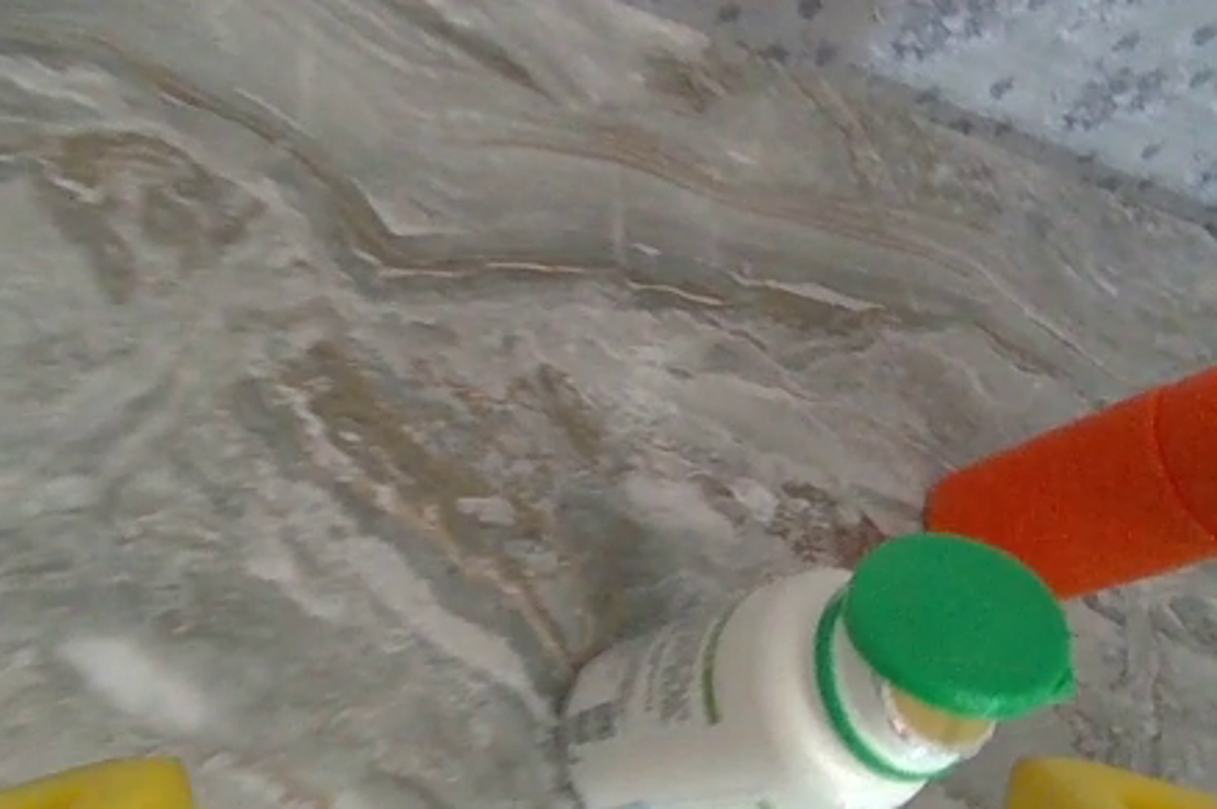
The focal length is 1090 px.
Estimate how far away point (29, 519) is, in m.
0.232
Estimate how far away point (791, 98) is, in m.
0.434
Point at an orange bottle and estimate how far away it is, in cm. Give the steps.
Pixel: (1137, 491)
Edge pixels: (1097, 415), (1151, 575)
Span in the image = sqrt((1151 - 1097)**2 + (575 - 415)**2) = 169 px
Real span ~ 5.0 cm
Depth = focal length * real span / span in the image = 1090 * 5.0 / 169 = 32.2 cm
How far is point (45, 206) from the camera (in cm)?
26.0
